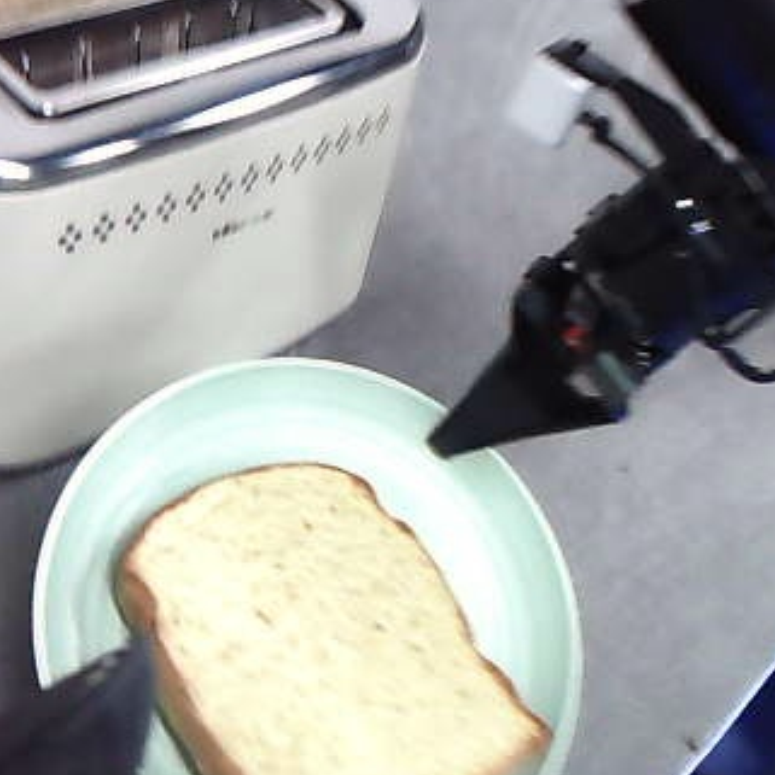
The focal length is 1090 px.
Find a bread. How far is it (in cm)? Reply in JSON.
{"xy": [334, 701], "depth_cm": 41.3}
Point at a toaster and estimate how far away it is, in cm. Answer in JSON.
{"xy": [54, 216], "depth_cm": 37.9}
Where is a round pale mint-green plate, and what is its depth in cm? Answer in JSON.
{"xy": [242, 416], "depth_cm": 48.1}
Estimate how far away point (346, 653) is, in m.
0.427
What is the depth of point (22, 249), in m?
0.384
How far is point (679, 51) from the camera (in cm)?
34.5
